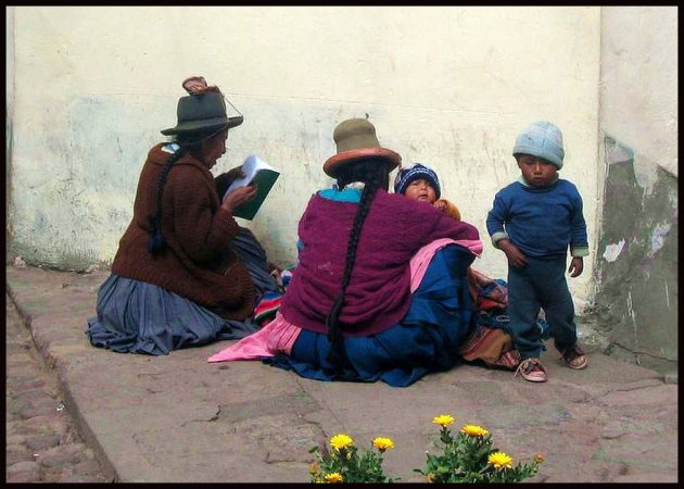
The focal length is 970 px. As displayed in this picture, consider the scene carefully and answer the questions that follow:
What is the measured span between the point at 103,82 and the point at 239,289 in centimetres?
184

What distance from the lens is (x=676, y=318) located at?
479cm

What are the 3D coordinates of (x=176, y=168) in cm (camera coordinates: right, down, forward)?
(-84, -38, 491)

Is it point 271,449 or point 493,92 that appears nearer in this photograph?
point 271,449

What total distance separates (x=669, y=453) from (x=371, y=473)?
136 centimetres

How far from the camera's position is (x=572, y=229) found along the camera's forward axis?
4305 millimetres

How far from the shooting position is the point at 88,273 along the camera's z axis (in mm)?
6336

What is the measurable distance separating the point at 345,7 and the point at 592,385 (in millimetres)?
2621

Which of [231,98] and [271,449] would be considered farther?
[231,98]

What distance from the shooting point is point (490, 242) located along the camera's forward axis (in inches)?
219

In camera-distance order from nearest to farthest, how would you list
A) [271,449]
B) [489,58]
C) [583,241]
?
[271,449] < [583,241] < [489,58]

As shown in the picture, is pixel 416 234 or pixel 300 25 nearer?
pixel 416 234

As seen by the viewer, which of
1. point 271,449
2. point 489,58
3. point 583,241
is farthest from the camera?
point 489,58

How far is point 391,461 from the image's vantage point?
3430 millimetres

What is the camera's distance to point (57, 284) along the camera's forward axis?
20.3 feet

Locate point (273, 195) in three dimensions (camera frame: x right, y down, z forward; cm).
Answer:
(-42, -30, 588)

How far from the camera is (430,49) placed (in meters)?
5.49

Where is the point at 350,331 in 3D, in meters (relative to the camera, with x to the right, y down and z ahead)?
(0.04, 0.39, 4.39)

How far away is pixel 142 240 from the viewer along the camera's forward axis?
16.4 ft

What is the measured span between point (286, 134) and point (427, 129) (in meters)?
0.86

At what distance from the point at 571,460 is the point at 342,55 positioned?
9.83ft

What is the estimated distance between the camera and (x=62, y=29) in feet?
20.2

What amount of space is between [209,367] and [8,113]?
2806mm
